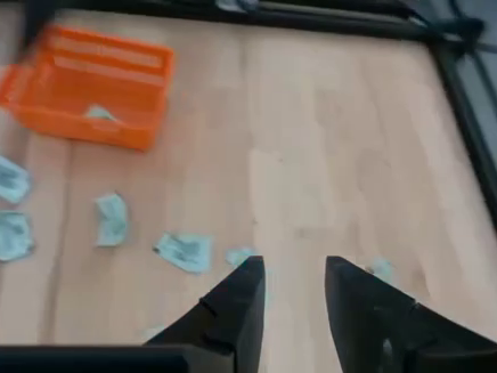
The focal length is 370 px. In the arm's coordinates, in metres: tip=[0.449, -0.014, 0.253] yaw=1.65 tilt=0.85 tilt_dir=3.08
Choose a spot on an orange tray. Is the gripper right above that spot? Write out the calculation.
Orange tray: at (87, 92)
Going straight down, the gripper lands at: (223, 360)
Gap right in the picture: about -0.170 m
Gap up in the picture: about 0.275 m
Picture right, in the arm's axes = (cos(yaw), sin(yaw)) = (cos(1.65), sin(1.65)) = (-0.079, 0.997)
Picture up, in the arm's axes = (-sin(yaw), cos(yaw)) = (-0.997, -0.079)
Move = gap right * picture right + gap up * picture up = -0.170 * (-0.079, 0.997) + 0.275 * (-0.997, -0.079) = (-0.261, -0.191) m
Target = tip + move = (0.449, -0.014) + (-0.261, -0.191) = (0.188, -0.205) m
Distance to move = sqrt((-0.261)^2 + (-0.191)^2) = 0.323 m
Lined up (within 0.02 m)? 0.323 >= 0.02, so no
